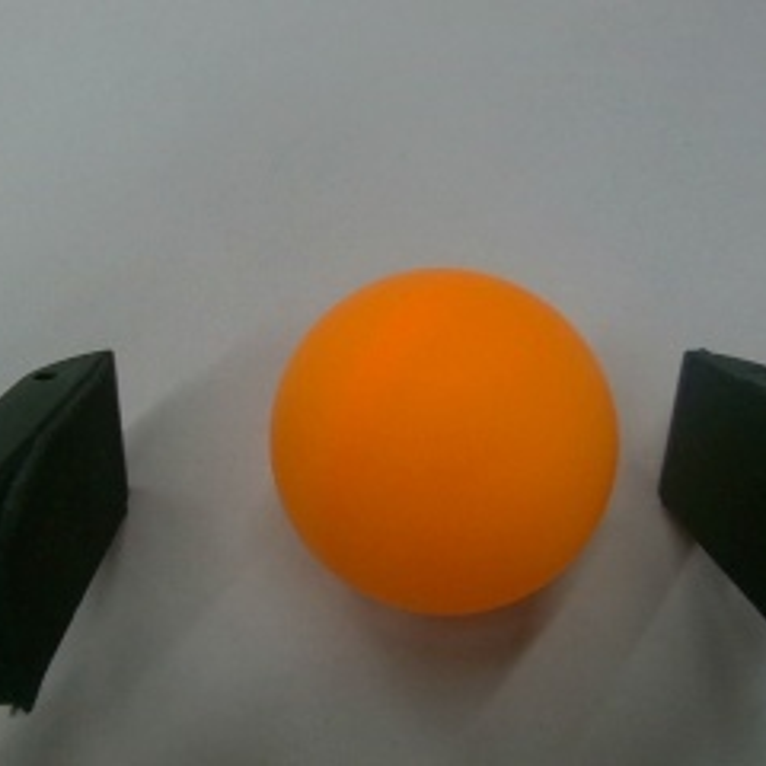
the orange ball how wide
roughly 3.7 centimeters

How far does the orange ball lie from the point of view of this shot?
roughly 6.9 centimeters

